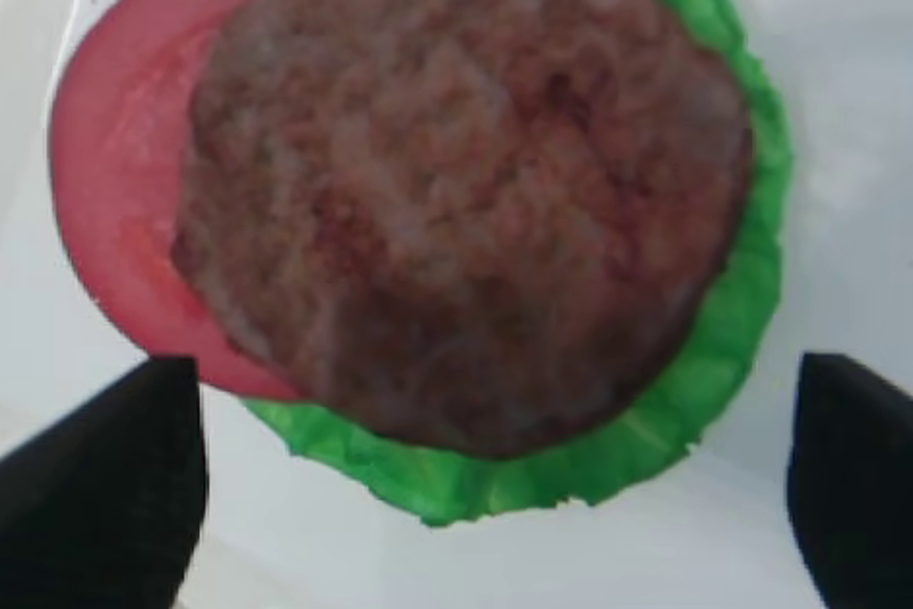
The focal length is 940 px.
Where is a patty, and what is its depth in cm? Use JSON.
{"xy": [466, 163], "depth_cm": 13.9}
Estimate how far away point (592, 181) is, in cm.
14.1
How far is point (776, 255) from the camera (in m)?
0.160
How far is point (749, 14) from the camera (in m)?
0.174
